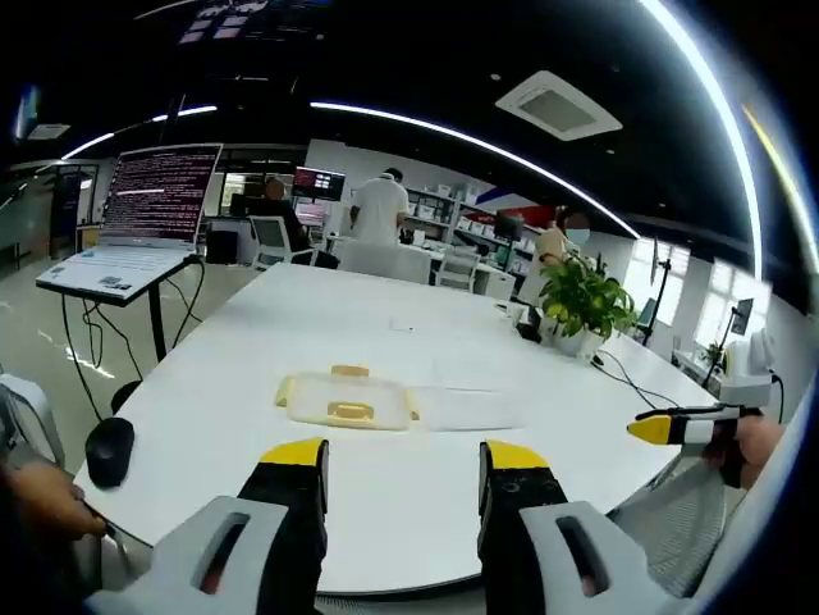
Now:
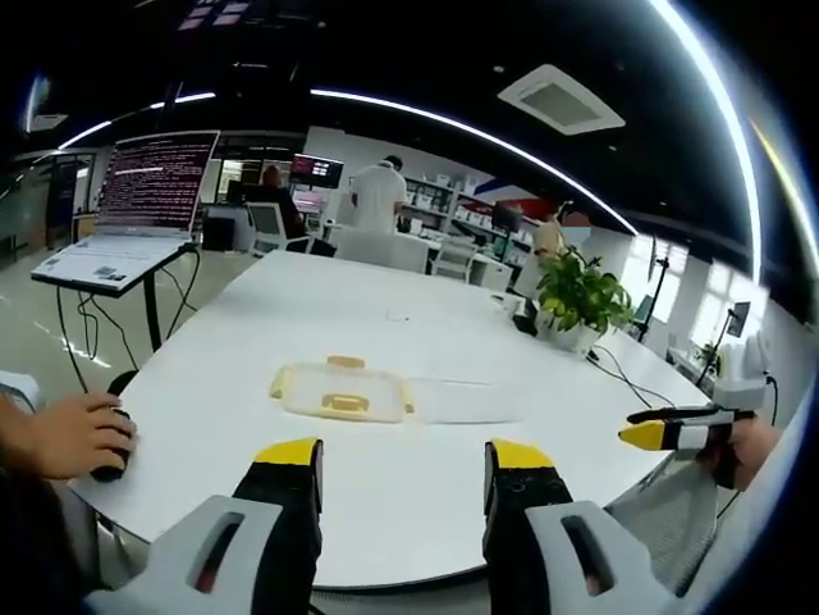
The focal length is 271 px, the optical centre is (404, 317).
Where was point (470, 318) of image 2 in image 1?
[473, 327]
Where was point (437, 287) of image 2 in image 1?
[440, 297]
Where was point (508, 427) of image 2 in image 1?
[511, 432]
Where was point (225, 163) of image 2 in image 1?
[228, 176]
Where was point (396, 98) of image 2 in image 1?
[395, 109]
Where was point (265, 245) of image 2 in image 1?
[269, 258]
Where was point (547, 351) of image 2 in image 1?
[551, 358]
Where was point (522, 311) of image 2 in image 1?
[526, 319]
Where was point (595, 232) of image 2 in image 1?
[597, 237]
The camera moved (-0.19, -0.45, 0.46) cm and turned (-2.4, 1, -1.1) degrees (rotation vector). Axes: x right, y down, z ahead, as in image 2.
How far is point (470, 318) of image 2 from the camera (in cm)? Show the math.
Same point in image 1: (473, 327)
Lens distortion: small
Corrected for the turn = (473, 327) rotated by (2.4, -1, 1.1) degrees = (468, 317)
Parallax in x = 468 - 470 = -2 px, too small to triangulate
Depth by eye ≈ 85.7 cm
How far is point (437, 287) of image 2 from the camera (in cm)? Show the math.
Same point in image 1: (440, 297)
Lens distortion: small
Corrected for the turn = (440, 297) rotated by (2.4, -1, 1.1) degrees = (436, 286)
Parallax in x = 436 - 437 = -1 px, too small to triangulate
Depth by eye ≈ 113.7 cm
